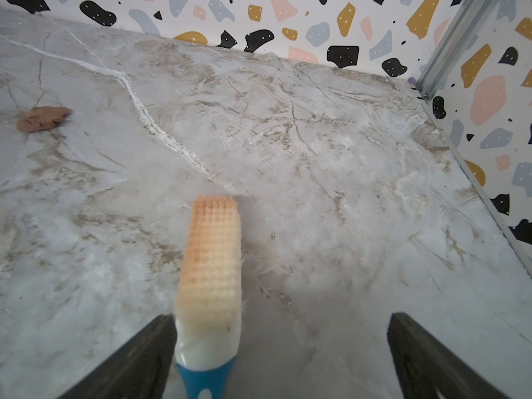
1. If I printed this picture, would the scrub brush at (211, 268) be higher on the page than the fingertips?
yes
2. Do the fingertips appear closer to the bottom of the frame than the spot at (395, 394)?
no
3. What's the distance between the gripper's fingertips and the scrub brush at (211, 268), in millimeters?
52mm
